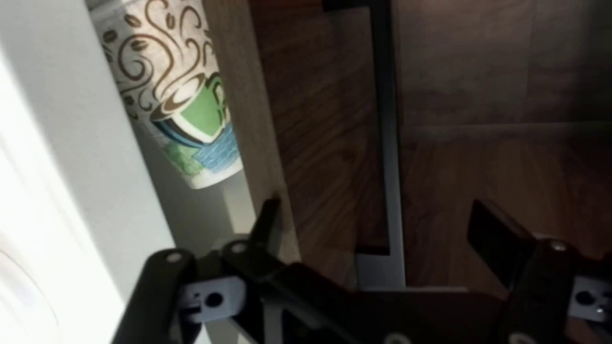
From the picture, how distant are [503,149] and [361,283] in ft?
2.155

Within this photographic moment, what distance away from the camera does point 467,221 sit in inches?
20.95

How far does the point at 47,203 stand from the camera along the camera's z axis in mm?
146

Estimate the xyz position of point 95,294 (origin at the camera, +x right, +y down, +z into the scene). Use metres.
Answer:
(-0.101, 0.057, 0.166)

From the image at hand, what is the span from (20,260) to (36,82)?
0.342 feet

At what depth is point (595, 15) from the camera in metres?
0.703

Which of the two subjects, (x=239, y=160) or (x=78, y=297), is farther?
(x=239, y=160)

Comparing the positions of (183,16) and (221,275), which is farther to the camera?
(183,16)

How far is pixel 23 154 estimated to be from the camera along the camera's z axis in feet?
0.450

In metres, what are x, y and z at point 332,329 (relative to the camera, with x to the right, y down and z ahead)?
(0.005, 0.034, 0.075)

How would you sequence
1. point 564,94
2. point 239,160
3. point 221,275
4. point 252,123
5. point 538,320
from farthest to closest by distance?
point 564,94
point 239,160
point 252,123
point 221,275
point 538,320

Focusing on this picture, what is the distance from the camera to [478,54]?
2.673 ft

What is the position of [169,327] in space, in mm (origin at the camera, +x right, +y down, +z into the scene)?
(-32, 35, 81)

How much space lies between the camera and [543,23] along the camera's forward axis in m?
0.743

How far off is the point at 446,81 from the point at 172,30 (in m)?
0.808

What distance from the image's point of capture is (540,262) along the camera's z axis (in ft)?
0.337

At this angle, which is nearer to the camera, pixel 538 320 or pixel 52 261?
pixel 538 320

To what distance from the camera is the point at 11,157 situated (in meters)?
0.141

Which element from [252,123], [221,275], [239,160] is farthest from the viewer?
[239,160]

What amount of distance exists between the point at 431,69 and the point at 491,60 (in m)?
0.131

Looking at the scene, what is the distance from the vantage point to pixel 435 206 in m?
0.587

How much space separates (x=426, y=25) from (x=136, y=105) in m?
0.797
